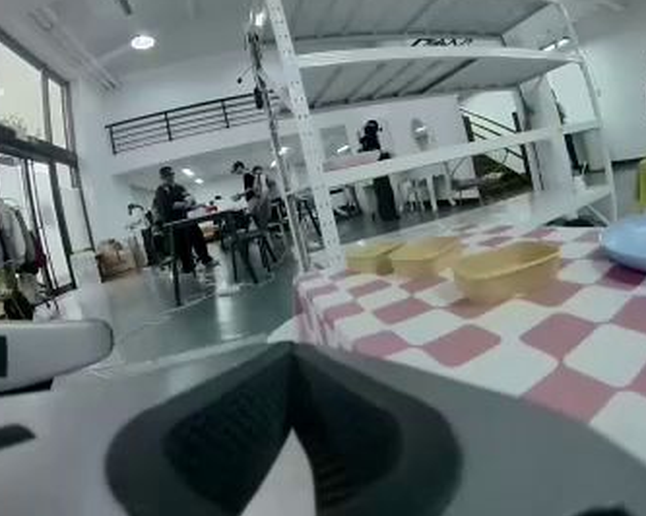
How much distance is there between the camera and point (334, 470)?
9.3 centimetres

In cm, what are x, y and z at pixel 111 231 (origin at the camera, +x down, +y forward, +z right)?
(-41.0, 527.0, -442.0)

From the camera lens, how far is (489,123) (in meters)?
4.160

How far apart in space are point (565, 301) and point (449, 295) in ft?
0.587

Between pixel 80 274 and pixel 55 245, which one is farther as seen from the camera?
pixel 80 274

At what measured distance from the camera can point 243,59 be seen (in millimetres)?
5271

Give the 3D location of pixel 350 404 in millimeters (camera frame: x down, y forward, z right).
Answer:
(43, 85, 8)

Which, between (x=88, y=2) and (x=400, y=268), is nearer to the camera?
(x=400, y=268)

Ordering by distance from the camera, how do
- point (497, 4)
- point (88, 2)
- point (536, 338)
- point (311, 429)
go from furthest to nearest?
point (88, 2) → point (497, 4) → point (536, 338) → point (311, 429)

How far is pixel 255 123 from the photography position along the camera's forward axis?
5.663 m

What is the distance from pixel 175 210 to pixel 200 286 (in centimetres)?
93.5

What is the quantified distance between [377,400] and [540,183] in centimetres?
260.9

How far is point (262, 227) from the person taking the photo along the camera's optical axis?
10.392 feet

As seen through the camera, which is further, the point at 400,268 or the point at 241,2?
the point at 241,2

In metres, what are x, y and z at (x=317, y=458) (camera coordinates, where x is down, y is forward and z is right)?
(0.075, 0.102, -0.001)

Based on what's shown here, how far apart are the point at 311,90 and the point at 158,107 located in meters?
5.918

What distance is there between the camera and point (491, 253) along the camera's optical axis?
49.6 centimetres

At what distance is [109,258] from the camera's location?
16.581 feet

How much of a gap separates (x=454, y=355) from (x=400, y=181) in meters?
4.332

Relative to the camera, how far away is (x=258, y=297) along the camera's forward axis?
252.3 centimetres

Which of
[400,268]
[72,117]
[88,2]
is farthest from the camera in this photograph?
[72,117]

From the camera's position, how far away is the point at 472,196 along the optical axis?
395.1cm

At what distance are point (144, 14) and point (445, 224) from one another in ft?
18.961
